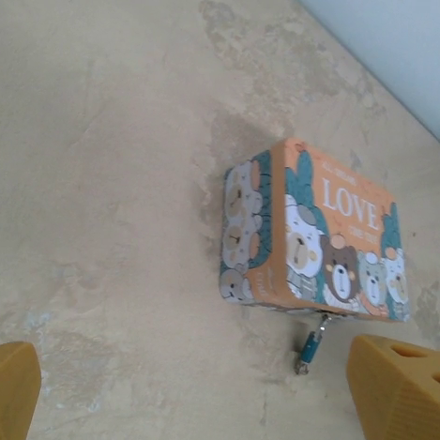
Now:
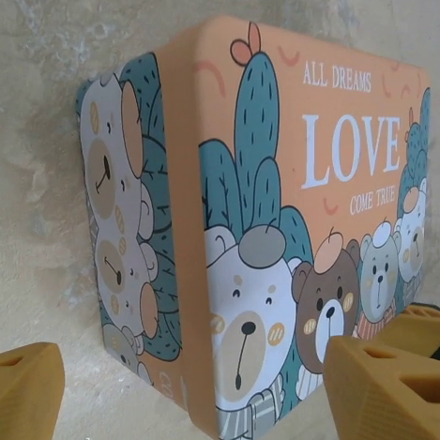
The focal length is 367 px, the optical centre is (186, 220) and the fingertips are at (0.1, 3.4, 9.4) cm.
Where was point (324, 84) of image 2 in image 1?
[331, 171]
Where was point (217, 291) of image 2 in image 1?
[288, 216]
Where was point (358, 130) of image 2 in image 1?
[350, 198]
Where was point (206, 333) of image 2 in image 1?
[283, 232]
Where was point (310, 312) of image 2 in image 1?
[329, 261]
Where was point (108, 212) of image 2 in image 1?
[236, 212]
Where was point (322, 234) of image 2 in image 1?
[334, 230]
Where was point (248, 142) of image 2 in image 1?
[300, 175]
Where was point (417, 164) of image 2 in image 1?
[392, 236]
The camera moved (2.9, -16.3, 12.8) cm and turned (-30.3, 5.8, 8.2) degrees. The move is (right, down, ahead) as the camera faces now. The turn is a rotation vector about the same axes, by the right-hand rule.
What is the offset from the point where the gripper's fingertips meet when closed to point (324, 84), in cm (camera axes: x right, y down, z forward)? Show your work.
In image 1: (331, 171)
Lens distortion: small
Corrected for the turn = (331, 171) rotated by (30.3, -5.8, -8.2) degrees = (295, -83)
Shift in y = -83 − 84 = -167 px
Pixels from centre = -83 − 220 = -303 px
Depth = (focal length × move down − pixels from centre × move ahead) ÷ shift = (367 × (-16.3) − (-303) × 12.8) ÷ (-167) = (-5982.1 − (-3878.4)) ÷ (-167) = -2103.7 ÷ (-167) = 12.6 cm
Right of the camera = (x − centre x) × depth ÷ focal length = (324 − 186) × 12.6 ÷ 367 = 4.7 cm
Down from the camera = (y − centre y) × depth ÷ focal length = (84 − 220) × 12.6 ÷ 367 = -4.7 cm
Offset = (right, down, depth) − fingertips = (4.7, -4.7, 12.6) − (0.1, 3.4, 9.4) = (4.6, -8.1, 3.2) cm
Is that point where the fingertips would close? no
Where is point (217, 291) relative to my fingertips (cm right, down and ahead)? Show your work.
In image 1: (288, 216)
Lens distortion: small
Corrected for the turn = (288, 216) rotated by (30.3, -5.8, -8.2) degrees = (245, -12)
Shift in y = -12 − 291 = -303 px
Pixels from centre = -12 − 220 = -232 px
Depth = (focal length × move down − pixels from centre × move ahead) ÷ shift = (367 × (-16.3) − (-232) × 12.8) ÷ (-303) = (-5982.1 − (-2969.6)) ÷ (-303) = -3012.5 ÷ (-303) = 9.9 cm
Right of the camera = (x − centre x) × depth ÷ focal length = (217 − 186) × 9.9 ÷ 367 = 0.8 cm
Down from the camera = (y − centre y) × depth ÷ focal length = (291 − 220) × 9.9 ÷ 367 = 1.9 cm
Offset = (right, down, depth) − fingertips = (0.8, 1.9, 9.9) − (0.1, 3.4, 9.4) = (0.7, -1.5, 0.5) cm
Is that point where the fingertips would close? maybe
